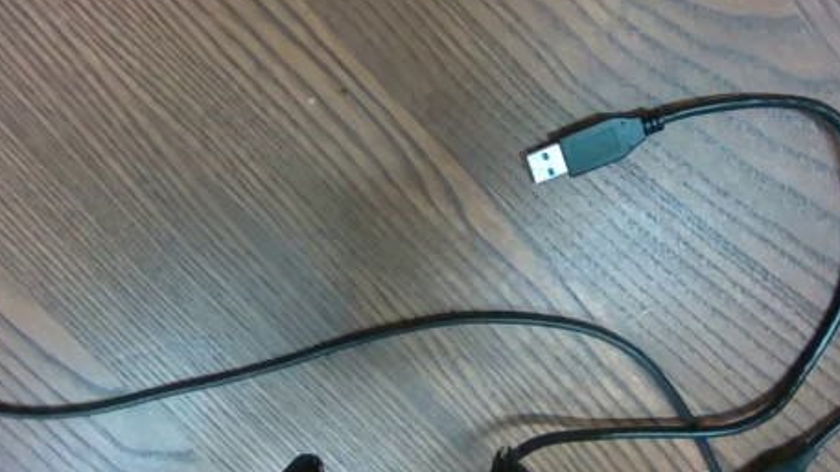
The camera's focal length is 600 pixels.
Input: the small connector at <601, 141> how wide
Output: 1.6 centimeters
